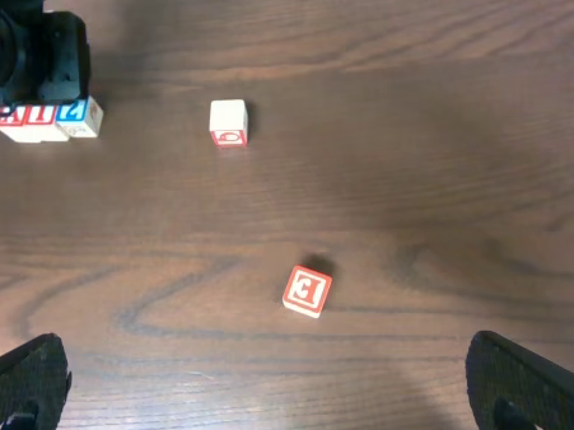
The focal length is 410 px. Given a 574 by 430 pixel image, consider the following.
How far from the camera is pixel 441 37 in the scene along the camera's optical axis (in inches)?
16.56

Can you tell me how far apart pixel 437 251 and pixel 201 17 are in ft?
1.12

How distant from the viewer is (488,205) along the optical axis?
14.24 inches

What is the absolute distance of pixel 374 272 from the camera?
346 millimetres

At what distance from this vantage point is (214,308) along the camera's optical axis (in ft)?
1.12

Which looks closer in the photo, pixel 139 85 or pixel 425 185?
pixel 425 185

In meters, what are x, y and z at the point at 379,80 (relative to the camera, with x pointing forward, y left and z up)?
(0.407, -0.090, 0.131)

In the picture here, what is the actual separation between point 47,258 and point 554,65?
50.5cm

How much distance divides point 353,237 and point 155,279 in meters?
0.17

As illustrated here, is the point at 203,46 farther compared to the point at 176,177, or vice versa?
the point at 203,46

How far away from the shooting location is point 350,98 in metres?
0.40

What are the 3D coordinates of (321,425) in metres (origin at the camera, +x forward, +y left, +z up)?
(0.311, -0.025, -0.158)

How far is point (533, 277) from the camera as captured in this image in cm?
34.0

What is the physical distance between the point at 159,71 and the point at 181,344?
273mm

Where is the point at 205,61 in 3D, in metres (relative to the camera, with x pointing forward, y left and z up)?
(0.423, 0.085, 0.159)

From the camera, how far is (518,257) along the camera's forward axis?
13.63 inches

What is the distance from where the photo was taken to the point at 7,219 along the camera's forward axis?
1.226 ft

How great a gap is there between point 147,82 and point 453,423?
16.09 inches

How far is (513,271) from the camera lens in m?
0.34

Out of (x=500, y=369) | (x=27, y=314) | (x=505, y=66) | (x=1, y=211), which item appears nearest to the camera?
(x=500, y=369)

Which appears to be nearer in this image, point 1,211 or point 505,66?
point 1,211

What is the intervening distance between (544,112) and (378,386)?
28.6 centimetres

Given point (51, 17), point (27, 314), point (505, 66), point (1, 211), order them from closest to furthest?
1. point (51, 17)
2. point (27, 314)
3. point (1, 211)
4. point (505, 66)
